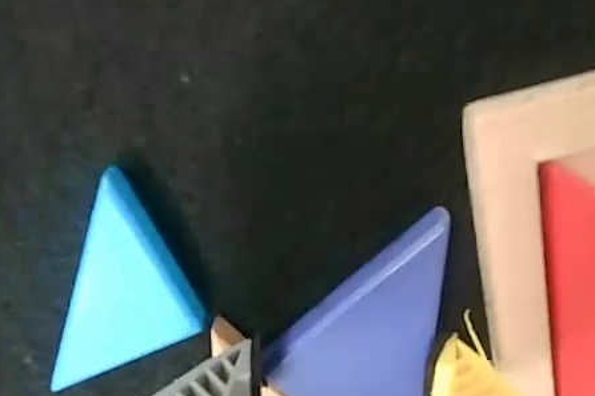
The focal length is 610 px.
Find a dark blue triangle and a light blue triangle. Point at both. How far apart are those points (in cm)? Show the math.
Dark blue triangle: at (366, 354), depth ≈ 11.8 cm
Light blue triangle: at (124, 286), depth ≈ 10.9 cm
Difference across the image ≈ 4.7 cm
Depth difference = 11.8 − 10.9 = 0.9 cm
Total distance = √(difference across the image² + depth difference²) = √(4.7² + 0.9²) = 4.8 cm
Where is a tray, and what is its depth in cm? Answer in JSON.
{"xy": [506, 250], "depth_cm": 11.1}
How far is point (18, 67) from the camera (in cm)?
9.9
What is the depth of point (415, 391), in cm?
12.2
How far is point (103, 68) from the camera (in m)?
0.098
